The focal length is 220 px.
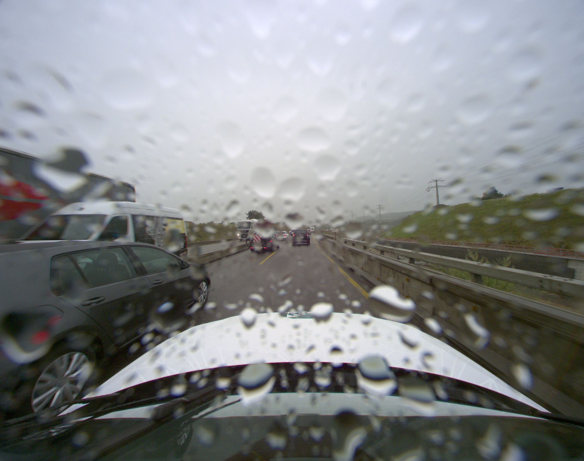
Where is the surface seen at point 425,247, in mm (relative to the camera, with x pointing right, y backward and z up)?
(45070, -76331, -6423)

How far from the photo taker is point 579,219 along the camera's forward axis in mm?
38202

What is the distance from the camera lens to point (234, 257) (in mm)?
13968

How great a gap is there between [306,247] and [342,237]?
4775 millimetres

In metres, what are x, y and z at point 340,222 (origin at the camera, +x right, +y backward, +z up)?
(3.42, -16.86, 0.52)

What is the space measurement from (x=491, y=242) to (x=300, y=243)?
53692 millimetres

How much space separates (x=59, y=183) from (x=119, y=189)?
262 cm

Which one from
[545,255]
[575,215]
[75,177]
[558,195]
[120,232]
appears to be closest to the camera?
[120,232]

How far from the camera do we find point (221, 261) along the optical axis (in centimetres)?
1131

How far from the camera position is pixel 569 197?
4894 cm

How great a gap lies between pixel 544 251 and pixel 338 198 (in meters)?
46.1

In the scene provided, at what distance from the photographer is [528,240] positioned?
4161 centimetres

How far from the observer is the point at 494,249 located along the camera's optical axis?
45.2 meters

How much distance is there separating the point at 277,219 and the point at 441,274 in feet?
38.1

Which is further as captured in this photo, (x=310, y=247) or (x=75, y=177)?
(x=310, y=247)

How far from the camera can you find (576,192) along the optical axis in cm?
4873

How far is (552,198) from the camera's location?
53035mm

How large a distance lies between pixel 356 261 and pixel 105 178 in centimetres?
1094

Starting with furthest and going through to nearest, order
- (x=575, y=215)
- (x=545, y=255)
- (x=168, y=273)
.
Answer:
(x=575, y=215)
(x=545, y=255)
(x=168, y=273)

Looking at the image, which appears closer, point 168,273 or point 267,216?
point 168,273

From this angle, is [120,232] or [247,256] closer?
[120,232]

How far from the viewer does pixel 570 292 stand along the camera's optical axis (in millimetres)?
31183

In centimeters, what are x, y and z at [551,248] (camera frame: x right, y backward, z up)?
(3970, -3393, -292)
